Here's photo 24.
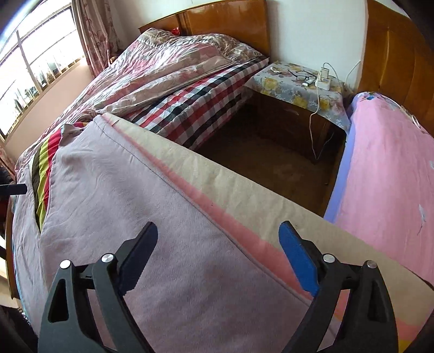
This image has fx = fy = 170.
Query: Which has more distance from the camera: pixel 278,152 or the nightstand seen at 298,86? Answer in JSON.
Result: {"value": "pixel 278,152"}
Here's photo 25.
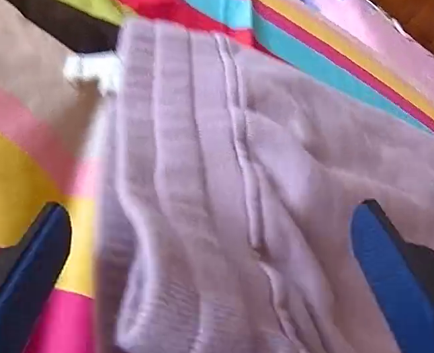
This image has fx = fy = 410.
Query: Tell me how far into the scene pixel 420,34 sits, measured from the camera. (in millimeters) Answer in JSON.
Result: {"value_mm": 1552}
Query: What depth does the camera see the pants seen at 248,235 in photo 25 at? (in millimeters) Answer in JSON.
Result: {"value_mm": 149}
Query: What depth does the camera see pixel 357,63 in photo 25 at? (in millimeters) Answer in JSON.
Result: {"value_mm": 513}
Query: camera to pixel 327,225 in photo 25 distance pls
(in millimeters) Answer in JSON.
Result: {"value_mm": 177}
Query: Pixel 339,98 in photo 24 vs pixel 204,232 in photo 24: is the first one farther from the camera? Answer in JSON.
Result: {"value": true}
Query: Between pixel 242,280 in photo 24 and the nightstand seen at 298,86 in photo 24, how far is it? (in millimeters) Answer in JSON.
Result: {"value_mm": 849}
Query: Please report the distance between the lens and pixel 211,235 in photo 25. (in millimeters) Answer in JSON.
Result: {"value_mm": 141}
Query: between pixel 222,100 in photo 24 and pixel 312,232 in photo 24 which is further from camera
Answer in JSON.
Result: {"value": "pixel 222,100 in photo 24"}
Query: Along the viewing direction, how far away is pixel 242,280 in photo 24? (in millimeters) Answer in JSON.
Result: {"value_mm": 117}
